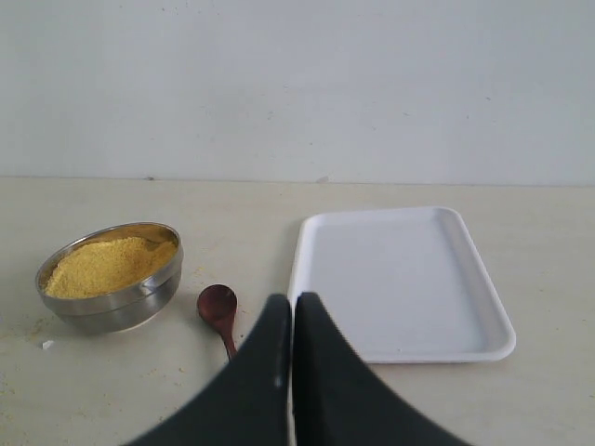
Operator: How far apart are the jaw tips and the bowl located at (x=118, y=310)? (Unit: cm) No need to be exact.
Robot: 35 cm
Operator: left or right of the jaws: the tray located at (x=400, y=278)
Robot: right
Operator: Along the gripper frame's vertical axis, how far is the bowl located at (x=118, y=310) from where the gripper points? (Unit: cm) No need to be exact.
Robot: 17 cm down
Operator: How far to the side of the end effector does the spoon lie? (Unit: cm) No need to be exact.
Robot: 7 cm to the left
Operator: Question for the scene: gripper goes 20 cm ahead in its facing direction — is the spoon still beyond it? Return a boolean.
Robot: true
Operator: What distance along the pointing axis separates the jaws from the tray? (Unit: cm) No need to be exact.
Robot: 32 cm
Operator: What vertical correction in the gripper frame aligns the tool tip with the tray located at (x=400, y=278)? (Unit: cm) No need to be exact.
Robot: 17 cm down
